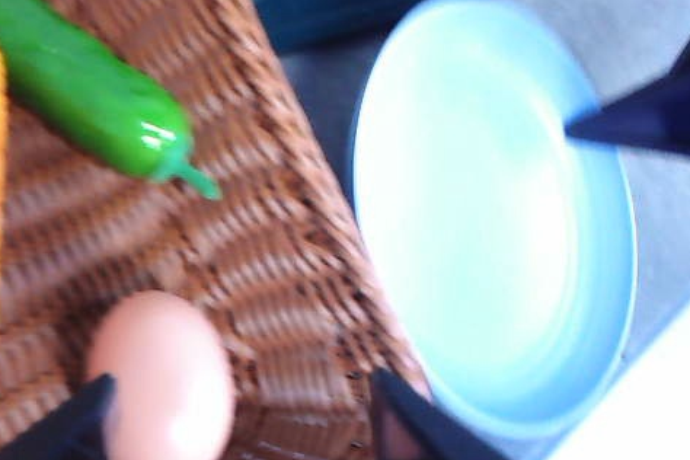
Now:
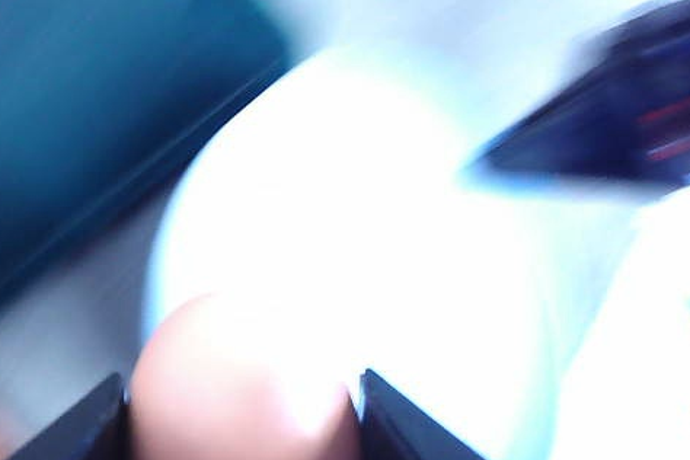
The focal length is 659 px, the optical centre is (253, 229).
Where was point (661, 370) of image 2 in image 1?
out of view
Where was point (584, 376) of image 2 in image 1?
[664, 344]
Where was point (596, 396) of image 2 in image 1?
[669, 364]
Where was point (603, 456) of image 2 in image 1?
[665, 415]
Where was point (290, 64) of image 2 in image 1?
out of view
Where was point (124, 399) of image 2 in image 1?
on the gripper
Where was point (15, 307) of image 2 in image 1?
hidden
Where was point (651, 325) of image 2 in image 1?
out of view
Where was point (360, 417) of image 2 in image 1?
on the gripper
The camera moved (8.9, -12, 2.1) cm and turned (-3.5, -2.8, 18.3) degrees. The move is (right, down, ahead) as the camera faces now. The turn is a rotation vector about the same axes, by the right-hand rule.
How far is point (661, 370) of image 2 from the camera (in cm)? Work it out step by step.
In image 1: out of view, so can't triangulate
Depth: about 38.5 cm
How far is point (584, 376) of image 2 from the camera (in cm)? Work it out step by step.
In image 1: (664, 344)
Lens distortion: small
Corrected for the turn = (664, 344) rotated by (3.5, 2.8, -18.3) degrees = (718, 163)
Disparity in y = 163 - 376 = -213 px
Pixels from centre = 163 - 229 = -66 px
Depth = (focal length * move down - pixels from centre * move ahead) / disparity = (659 * (-12) - (-66) * 2.1) / (-213) = (-7908 - (-138.6)) / (-213) = -7769.4 / (-213) = 36.5 cm
